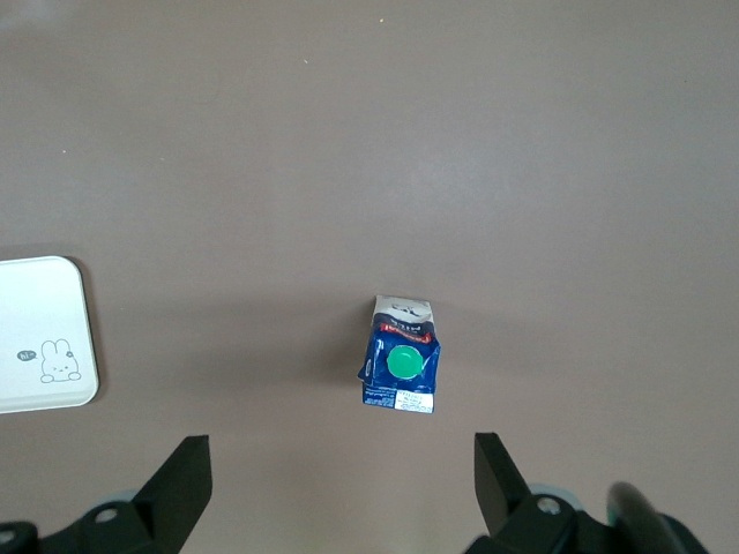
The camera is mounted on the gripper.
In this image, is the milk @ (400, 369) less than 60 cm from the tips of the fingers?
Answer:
Yes
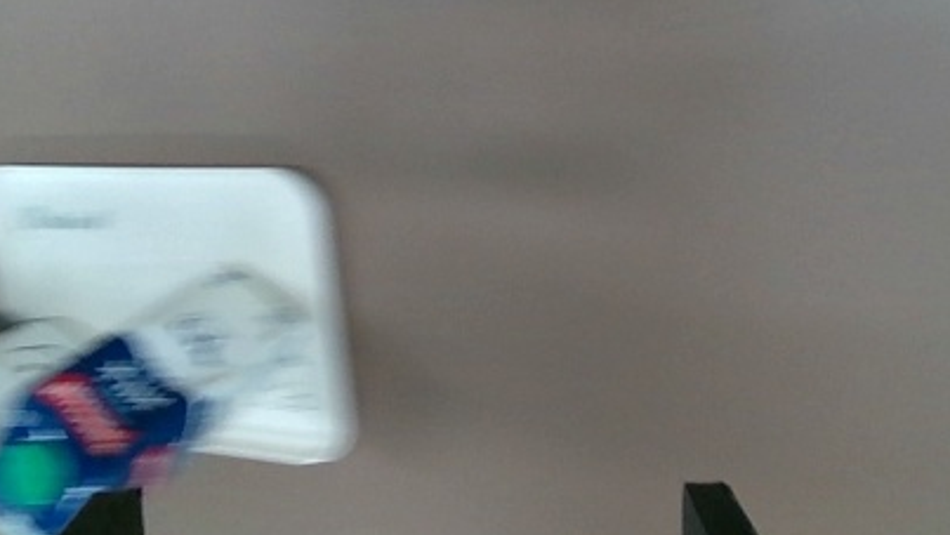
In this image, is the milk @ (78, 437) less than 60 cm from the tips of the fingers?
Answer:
Yes
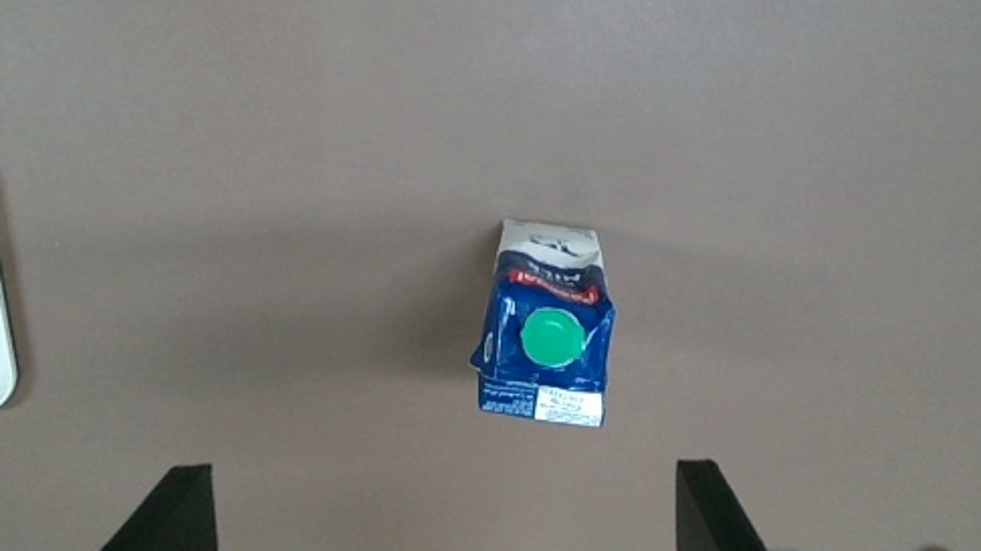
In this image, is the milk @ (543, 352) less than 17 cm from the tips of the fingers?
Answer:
No
